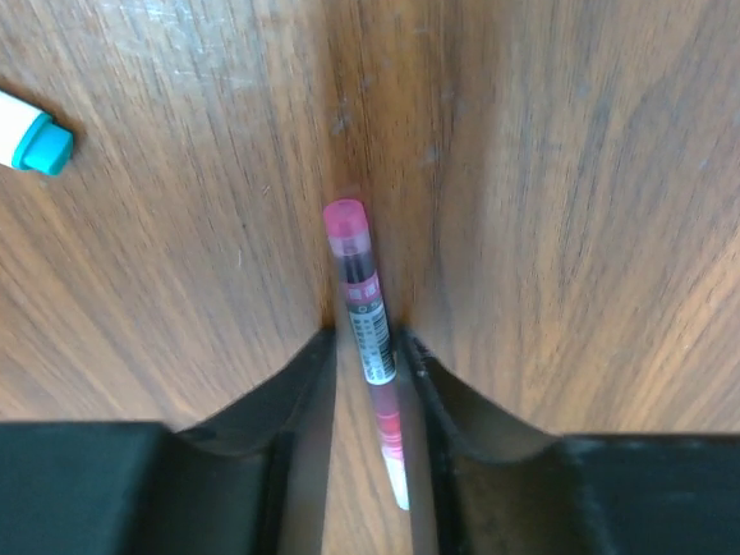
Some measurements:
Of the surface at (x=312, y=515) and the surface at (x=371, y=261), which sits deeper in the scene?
The surface at (x=371, y=261), I'd say.
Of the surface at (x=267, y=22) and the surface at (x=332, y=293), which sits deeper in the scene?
The surface at (x=332, y=293), I'd say.
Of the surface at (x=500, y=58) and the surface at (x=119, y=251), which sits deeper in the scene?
The surface at (x=119, y=251), I'd say.
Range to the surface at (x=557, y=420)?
Maybe 0.180 m.
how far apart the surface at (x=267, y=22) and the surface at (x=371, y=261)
Straight line: 0.058 m.
